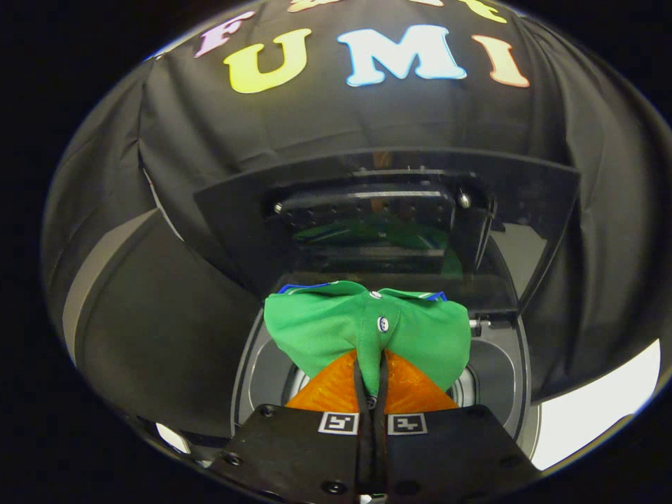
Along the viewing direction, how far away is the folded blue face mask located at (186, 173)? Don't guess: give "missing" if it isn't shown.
missing
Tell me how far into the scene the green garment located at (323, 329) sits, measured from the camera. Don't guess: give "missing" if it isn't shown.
Roughly 5.7 inches
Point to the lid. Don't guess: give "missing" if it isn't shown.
(386, 209)
